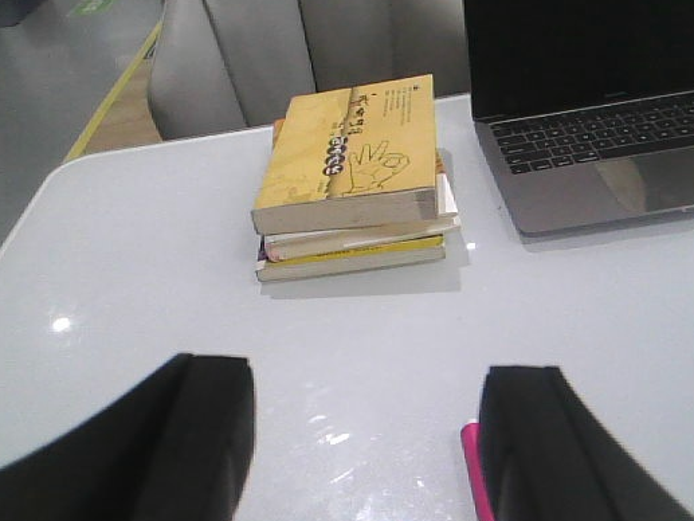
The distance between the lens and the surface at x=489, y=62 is 65.8 cm.
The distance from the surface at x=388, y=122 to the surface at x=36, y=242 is 35.7 cm.
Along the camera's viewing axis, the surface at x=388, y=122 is 58.4 cm out.
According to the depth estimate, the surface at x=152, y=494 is 8.2 cm from the camera.
